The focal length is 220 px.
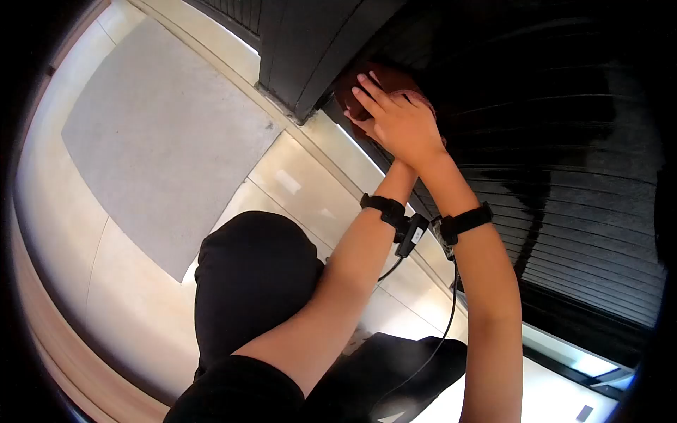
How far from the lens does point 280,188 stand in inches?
20.20

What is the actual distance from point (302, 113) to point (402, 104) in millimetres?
248

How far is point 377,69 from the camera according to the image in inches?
8.93

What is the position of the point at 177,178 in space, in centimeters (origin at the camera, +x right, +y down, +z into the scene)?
(-41.0, -10.5, 41.9)

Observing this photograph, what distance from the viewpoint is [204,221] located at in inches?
17.65

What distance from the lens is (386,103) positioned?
0.855 ft

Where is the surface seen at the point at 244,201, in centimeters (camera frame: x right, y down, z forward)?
(-23.6, -4.5, 48.3)

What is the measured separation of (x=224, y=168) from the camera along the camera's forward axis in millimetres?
456

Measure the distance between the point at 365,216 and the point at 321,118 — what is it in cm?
29.0

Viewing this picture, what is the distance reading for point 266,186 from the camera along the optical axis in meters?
0.498

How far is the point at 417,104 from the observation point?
0.801 ft

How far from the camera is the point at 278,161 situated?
504 millimetres

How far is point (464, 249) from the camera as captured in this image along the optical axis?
0.717 ft

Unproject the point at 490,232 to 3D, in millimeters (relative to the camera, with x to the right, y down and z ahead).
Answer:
(168, 14, 203)
